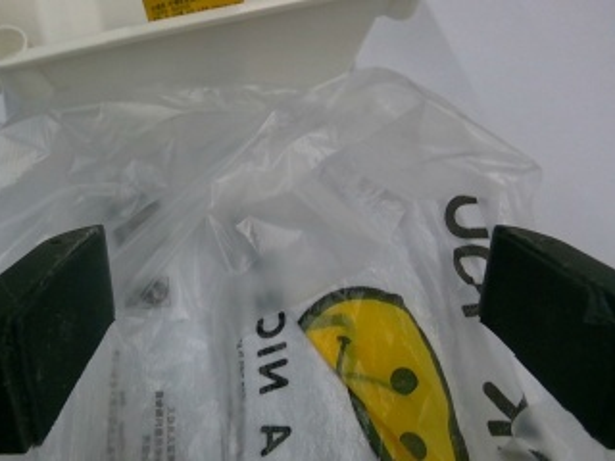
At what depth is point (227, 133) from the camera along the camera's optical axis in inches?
7.05

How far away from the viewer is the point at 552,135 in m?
0.260

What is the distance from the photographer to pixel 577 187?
250 mm

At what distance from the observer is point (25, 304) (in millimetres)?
61

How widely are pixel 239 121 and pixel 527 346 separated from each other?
137 millimetres

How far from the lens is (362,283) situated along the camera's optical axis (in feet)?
0.694

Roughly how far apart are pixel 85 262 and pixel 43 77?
0.114 meters

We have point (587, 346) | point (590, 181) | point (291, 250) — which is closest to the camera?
point (587, 346)

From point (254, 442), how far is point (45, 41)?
0.256 metres

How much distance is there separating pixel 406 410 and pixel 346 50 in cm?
17.6

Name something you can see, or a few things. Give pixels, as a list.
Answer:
- clear plastic bag (248, 193)

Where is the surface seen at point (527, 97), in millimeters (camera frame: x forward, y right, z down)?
(268, 135, -82)

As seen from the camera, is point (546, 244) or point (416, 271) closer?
point (546, 244)

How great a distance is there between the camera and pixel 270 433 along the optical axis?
0.607ft

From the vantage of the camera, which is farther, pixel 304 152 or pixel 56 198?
pixel 304 152

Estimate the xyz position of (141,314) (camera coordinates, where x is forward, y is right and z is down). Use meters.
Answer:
(0.193, -0.079, 0.040)

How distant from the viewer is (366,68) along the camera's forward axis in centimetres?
25.9

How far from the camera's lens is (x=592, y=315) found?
0.072 metres
